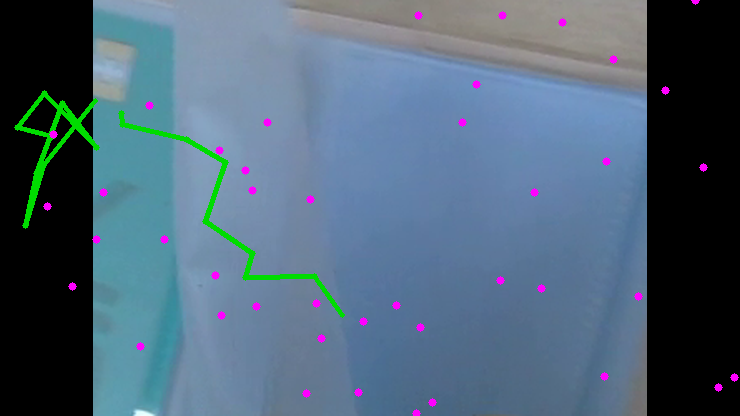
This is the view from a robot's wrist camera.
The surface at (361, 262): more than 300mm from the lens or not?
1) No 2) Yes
1
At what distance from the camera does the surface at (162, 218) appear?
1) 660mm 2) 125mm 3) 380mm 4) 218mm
2
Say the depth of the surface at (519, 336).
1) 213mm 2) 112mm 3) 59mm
2
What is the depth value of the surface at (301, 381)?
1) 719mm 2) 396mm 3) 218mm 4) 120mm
4
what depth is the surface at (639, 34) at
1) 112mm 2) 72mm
1
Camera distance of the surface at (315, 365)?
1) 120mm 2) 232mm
1
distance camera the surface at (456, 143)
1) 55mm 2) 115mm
2
